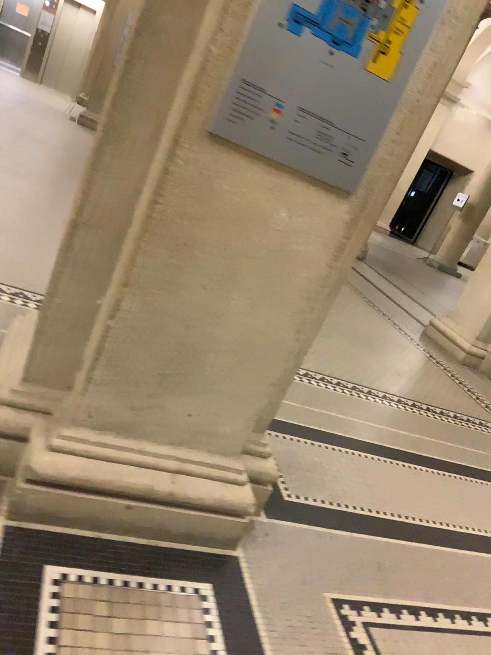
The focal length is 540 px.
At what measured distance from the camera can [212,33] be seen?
1.24 meters

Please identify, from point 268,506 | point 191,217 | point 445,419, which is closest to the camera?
point 191,217

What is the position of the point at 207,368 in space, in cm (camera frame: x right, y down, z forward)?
(-11, 14, 159)

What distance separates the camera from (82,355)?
159 centimetres

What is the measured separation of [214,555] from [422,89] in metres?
1.48

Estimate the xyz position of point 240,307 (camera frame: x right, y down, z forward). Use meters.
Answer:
(-0.01, -0.04, 1.52)

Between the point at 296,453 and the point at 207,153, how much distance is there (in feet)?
5.32

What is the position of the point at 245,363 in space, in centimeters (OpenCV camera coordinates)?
(0, 13, 161)

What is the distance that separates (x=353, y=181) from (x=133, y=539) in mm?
1223

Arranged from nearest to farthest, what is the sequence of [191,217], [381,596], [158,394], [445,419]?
[191,217]
[158,394]
[381,596]
[445,419]

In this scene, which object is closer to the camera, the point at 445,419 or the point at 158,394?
the point at 158,394

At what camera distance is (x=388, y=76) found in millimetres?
1330

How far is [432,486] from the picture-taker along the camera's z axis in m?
2.78

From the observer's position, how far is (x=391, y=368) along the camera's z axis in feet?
14.3

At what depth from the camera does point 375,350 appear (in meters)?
4.57

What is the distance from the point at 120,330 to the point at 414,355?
13.1 ft

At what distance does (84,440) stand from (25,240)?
2.39 meters

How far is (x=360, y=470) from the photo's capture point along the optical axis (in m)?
2.64

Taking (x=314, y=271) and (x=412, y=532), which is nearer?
(x=314, y=271)

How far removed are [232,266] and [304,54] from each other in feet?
1.78

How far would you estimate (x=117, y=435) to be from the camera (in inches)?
63.5

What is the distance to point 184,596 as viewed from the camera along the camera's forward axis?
153 centimetres

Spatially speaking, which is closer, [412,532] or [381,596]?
[381,596]
